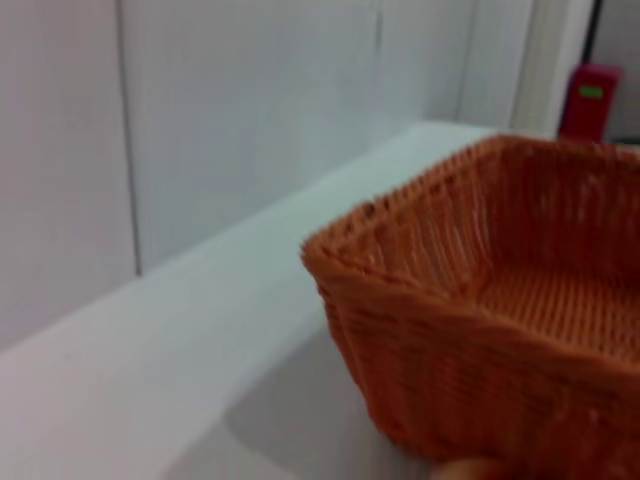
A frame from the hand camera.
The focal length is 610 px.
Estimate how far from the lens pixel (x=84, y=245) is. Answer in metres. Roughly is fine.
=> Approximately 0.51 metres.
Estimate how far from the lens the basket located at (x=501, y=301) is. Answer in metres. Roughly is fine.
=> Approximately 0.54 metres.
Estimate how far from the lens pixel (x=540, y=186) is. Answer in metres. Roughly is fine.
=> Approximately 0.59 metres.
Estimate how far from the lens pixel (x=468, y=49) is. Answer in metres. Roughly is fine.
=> Approximately 1.18 metres.
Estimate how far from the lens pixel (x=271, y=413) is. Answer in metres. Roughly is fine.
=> Approximately 0.41 metres.
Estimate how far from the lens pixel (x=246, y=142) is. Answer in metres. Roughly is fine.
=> Approximately 0.66 metres.
